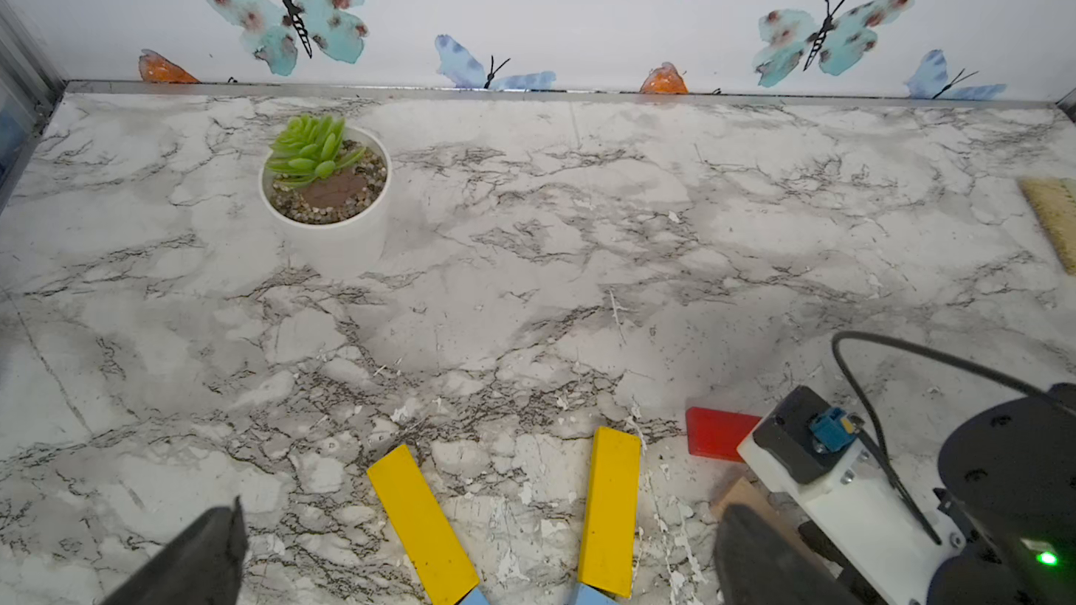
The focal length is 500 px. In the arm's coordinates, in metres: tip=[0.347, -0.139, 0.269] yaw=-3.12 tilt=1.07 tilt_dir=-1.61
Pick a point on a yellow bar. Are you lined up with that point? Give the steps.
Yellow bar: pixel (410, 504)
Going straight down, the gripper lands at: (426, 581)
Gap right in the image ≈ -0.012 m
Gap up in the image ≈ 0.038 m
Image right, in the arm's axes = (cos(yaw), sin(yaw)) = (cos(-3.12), sin(-3.12)) = (-1.000, -0.022)
Image up, in the arm's axes = (-sin(yaw), cos(yaw)) = (0.022, -1.000)
Move = gap right × image right + gap up × image up = -0.012 × (-1.000, -0.022) + 0.038 × (0.022, -1.000) = (0.013, -0.038) m
Target = tip + move = (0.347, -0.139) + (0.013, -0.038) = (0.360, -0.177) m
Length of the move = √(0.013² + (-0.038)²) = 0.040 m
Lined up (within 0.02 m)? 0.040 ≥ 0.02, so no
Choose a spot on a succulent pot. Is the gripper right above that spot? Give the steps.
Succulent pot: pixel (341, 249)
Going straight down, the gripper lands at: (426, 581)
Gap right in the image ≈ -0.072 m
Gap up in the image ≈ 0.191 m
Image right, in the arm's axes = (cos(yaw), sin(yaw)) = (cos(-3.12), sin(-3.12)) = (-1.000, -0.022)
Image up, in the arm's axes = (-sin(yaw), cos(yaw)) = (0.022, -1.000)
Move = gap right × image right + gap up × image up = -0.072 × (-1.000, -0.022) + 0.191 × (0.022, -1.000) = (0.076, -0.189) m
Target = tip + move = (0.347, -0.139) + (0.076, -0.189) = (0.423, -0.328) m
Length of the move = √(0.076² + (-0.189)²) = 0.204 m
Lined up (within 0.02 m)? 0.204 ≥ 0.02, so no
